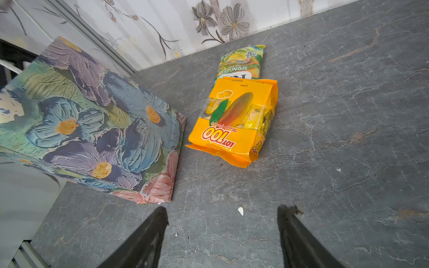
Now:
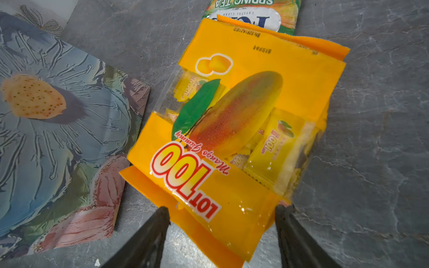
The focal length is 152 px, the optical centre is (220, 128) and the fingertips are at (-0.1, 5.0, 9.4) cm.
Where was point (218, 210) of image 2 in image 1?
[234, 144]
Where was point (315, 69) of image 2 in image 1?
[264, 88]
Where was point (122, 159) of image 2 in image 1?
[176, 153]
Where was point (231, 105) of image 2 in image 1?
[234, 107]
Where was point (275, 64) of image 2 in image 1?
[249, 89]
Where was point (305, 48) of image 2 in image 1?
[260, 82]
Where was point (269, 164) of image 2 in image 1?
[251, 123]
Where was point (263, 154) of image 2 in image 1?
[249, 120]
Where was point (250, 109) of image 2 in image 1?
[242, 107]
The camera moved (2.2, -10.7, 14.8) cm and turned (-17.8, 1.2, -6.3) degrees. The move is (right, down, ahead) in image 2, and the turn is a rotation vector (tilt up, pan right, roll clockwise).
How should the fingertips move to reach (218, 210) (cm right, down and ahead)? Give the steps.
Match in image 1: (234, 144)
Lens distortion: small
Without the rotation = (234, 144) rotated by (17.8, -1.2, 6.3) degrees = (232, 98)
Parallax in y = 98 - 210 = -112 px
Pixels from centre = 98 - 128 = -30 px
Depth = (focal length * move down - pixels from centre * move ahead) / parallax = (152 * (-10.7) - (-30) * 14.8) / (-112) = (-1626.4 - (-444)) / (-112) = -1182.4 / (-112) = 10.6 cm
Right of the camera: about -0.1 cm
Down from the camera: about 5.3 cm
From the fingertips = (right, down, depth) - fingertips = (-0.1, 5.3, 10.6) - (-0.1, 5.0, 9.4) = (0.0, 0.3, 1.2) cm
Between the fingers? maybe
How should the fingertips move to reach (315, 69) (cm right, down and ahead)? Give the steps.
Match in image 1: (264, 88)
Lens distortion: small
Without the rotation = (264, 88) rotated by (17.8, -1.2, 6.3) degrees = (274, 38)
Parallax in x = 274 - 315 = -41 px
Pixels from centre = 274 - 220 = 54 px
Depth = (focal length * move right - pixels from centre * move ahead) / parallax = (152 * 2.2 - 54 * 14.8) / (-41) = (334.4 - 799.2) / (-41) = -464.8 / (-41) = 11.3 cm
Right of the camera: about 7.1 cm
Down from the camera: about -4.1 cm
From the fingertips = (right, down, depth) - fingertips = (7.1, -4.1, 11.3) - (-0.1, 5.0, 9.4) = (7.2, -9.1, 1.9) cm
Between the fingers? no
